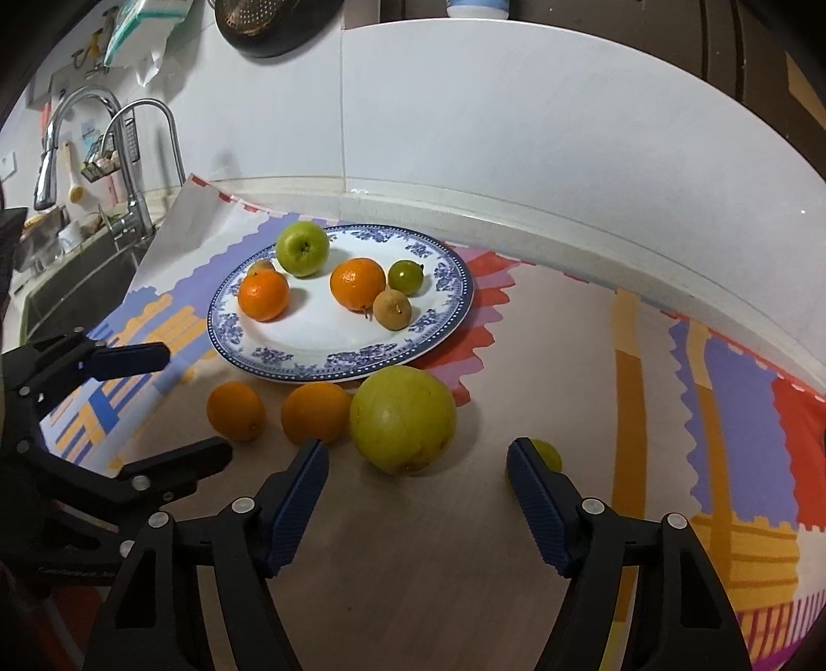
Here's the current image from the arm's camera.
Using a camera-centered coordinate system with x right, y down, z forward, where is the green apple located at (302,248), in cm?
(-9.7, -9.1, 24.6)
